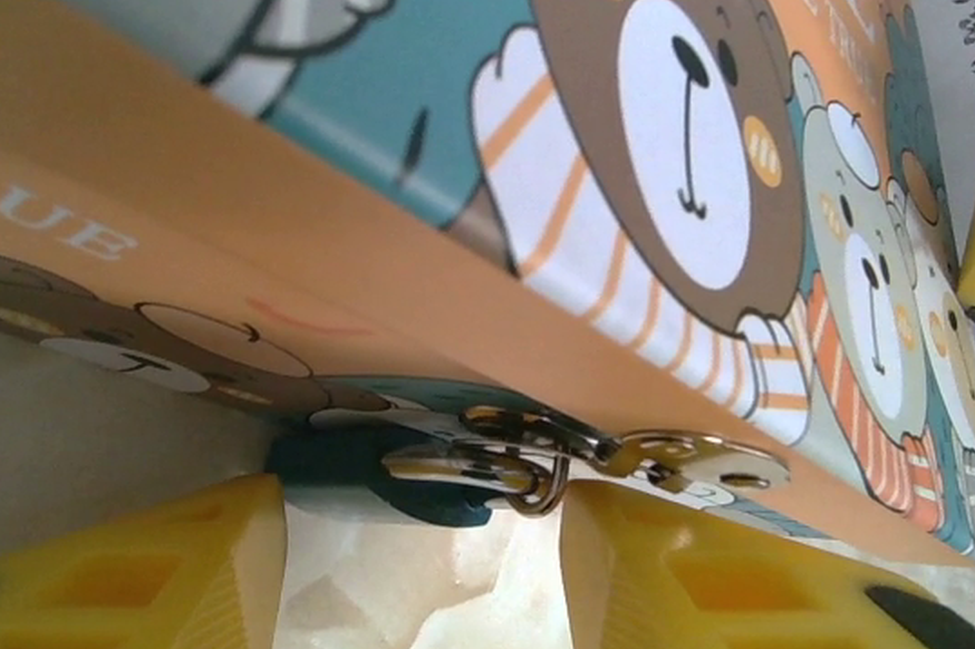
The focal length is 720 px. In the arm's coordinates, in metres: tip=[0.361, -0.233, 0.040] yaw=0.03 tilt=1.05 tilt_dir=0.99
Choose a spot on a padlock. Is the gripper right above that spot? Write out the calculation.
Padlock: at (359, 472)
Where the gripper would land: (423, 514)
Offset right in the picture: about -0.006 m
Offset up in the picture: about 0.005 m
Picture right, in the arm's axes = (cos(yaw), sin(yaw)) = (cos(0.03), sin(0.03)) = (1.000, 0.030)
Picture up, in the arm's axes = (-sin(yaw), cos(yaw)) = (-0.030, 1.000)
Move = offset right * picture right + offset up * picture up = -0.006 * (1.000, 0.030) + 0.005 * (-0.030, 1.000) = (-0.006, 0.005) m
Target = tip + move = (0.361, -0.233) + (-0.006, 0.005) = (0.355, -0.228) m
Length of the move = sqrt((-0.006)^2 + 0.005^2) = 0.008 m
Lined up (within 0.02 m)? 0.008 < 0.02, so yes
